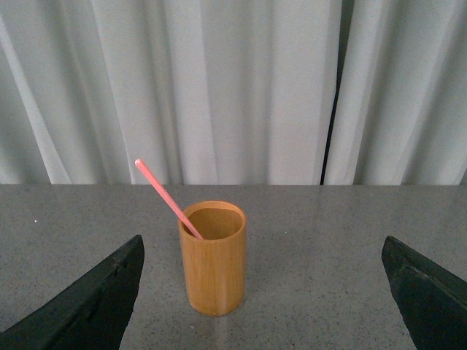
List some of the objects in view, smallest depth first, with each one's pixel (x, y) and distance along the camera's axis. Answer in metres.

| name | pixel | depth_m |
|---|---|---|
| pink straw | [140, 164] | 0.302 |
| orange cup | [214, 265] | 0.328 |
| white curtain | [252, 92] | 0.584 |

